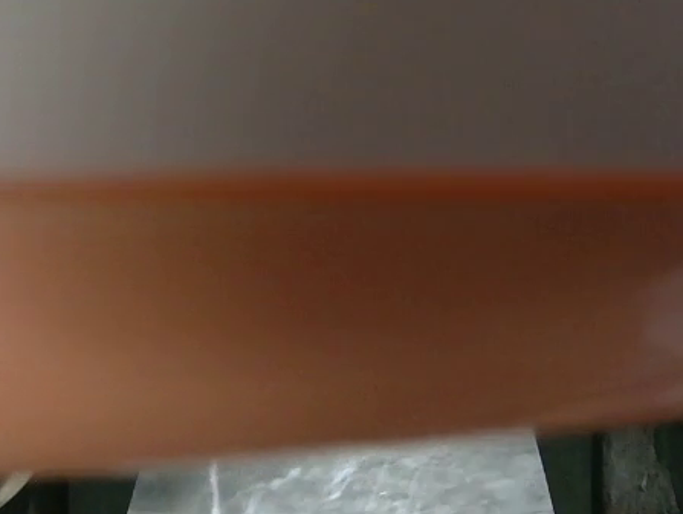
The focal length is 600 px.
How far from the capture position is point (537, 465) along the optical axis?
0.242 metres

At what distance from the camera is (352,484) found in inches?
10.49

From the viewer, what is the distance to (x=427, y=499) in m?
0.256

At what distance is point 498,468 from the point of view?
24.7 centimetres

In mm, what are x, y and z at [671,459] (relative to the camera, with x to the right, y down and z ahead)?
(43, 26, 76)

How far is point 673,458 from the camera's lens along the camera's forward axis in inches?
2.96

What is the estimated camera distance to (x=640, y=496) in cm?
8.4

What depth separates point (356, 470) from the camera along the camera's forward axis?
266 millimetres

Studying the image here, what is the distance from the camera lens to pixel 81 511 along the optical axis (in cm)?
10.9

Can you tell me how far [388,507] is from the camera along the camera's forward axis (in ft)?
0.858
